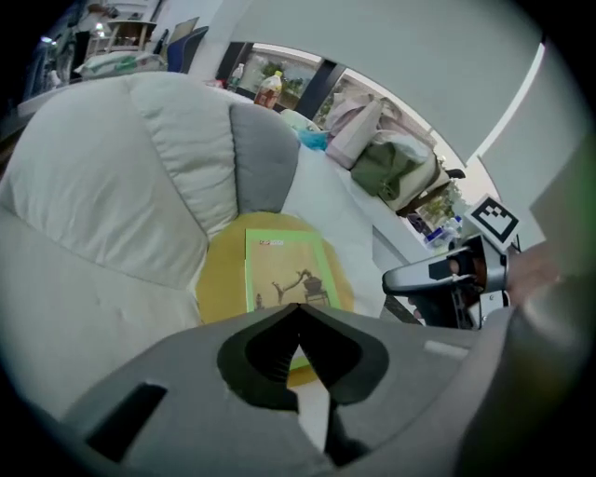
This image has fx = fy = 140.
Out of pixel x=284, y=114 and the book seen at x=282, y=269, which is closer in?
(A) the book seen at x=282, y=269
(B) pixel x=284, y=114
(A)
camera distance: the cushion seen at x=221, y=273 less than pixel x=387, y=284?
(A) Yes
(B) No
(B)
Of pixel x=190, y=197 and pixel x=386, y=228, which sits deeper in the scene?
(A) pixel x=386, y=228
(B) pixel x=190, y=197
(A)
